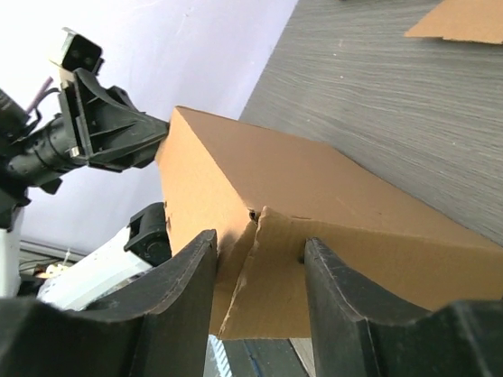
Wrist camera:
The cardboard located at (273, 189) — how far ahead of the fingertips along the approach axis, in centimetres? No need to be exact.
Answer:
Looks like 3 centimetres.
